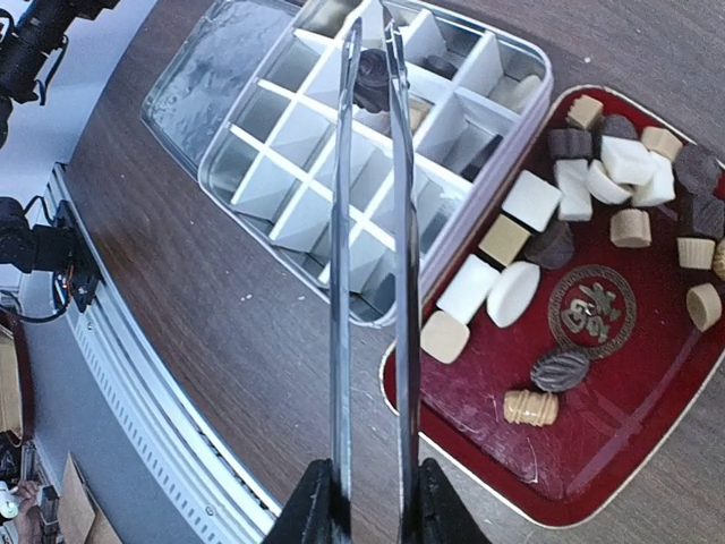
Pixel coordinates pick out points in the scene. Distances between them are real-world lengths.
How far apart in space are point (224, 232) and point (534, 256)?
0.245 metres

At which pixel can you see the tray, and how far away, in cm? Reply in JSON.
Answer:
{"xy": [634, 391], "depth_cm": 18.2}

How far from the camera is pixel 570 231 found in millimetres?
187

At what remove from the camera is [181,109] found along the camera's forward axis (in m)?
0.354

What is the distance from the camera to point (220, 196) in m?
0.257

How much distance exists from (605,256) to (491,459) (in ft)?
0.470

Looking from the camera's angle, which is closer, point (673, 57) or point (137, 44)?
point (673, 57)

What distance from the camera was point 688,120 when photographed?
176 millimetres

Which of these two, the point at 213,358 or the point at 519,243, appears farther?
the point at 213,358

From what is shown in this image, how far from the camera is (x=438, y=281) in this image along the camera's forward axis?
21.8 cm

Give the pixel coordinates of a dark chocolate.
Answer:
(372, 79)

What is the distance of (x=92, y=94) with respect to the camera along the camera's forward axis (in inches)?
18.33

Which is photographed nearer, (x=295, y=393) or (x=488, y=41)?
(x=488, y=41)

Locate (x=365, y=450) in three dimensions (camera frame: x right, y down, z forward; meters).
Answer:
(-0.002, 0.127, 0.250)

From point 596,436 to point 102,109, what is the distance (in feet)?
2.271

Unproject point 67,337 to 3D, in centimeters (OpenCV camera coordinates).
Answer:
(-43.6, 9.9, 43.3)

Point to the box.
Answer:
(283, 170)

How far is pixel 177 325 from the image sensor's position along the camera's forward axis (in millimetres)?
333

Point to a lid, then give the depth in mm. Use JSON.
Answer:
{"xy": [215, 70], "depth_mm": 340}

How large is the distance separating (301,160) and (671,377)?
11.34 inches

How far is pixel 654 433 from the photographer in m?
0.166
